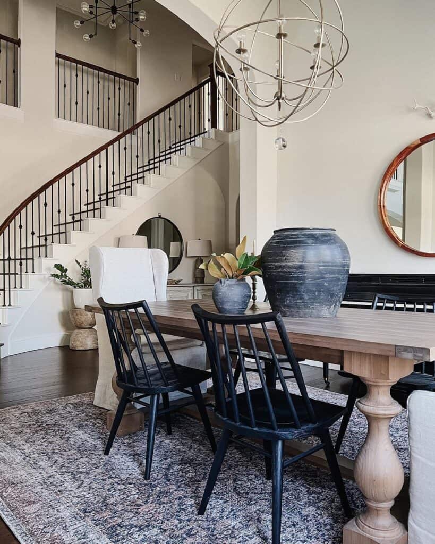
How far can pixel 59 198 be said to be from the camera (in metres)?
7.03

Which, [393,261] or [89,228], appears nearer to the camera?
[393,261]

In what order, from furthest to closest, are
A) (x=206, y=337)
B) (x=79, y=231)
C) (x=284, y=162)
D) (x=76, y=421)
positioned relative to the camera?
1. (x=79, y=231)
2. (x=284, y=162)
3. (x=76, y=421)
4. (x=206, y=337)

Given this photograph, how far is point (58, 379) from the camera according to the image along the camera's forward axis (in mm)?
4113

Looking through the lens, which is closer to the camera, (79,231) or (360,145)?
(360,145)

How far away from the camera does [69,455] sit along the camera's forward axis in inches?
94.5

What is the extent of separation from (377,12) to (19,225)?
4604 mm

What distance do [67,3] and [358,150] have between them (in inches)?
246

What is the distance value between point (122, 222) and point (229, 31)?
3082 millimetres

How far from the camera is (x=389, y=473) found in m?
1.46

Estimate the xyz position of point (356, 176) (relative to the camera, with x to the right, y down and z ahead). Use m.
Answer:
(1.35, -0.93, 4.38)

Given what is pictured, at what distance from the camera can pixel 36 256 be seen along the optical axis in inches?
254

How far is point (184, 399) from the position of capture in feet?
9.91

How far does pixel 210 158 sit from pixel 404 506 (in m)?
6.45

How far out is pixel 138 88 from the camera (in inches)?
318

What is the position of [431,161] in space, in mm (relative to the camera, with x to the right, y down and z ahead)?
(1820, -942, 3824)

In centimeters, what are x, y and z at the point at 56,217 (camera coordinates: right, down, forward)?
(-252, -85, 702)

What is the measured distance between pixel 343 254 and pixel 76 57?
7786 mm

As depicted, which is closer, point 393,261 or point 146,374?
point 146,374

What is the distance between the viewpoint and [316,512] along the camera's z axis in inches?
70.7

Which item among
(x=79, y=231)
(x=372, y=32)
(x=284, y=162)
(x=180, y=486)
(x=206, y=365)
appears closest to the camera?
(x=180, y=486)

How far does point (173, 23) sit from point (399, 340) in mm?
8794

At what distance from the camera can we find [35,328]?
5.75 meters
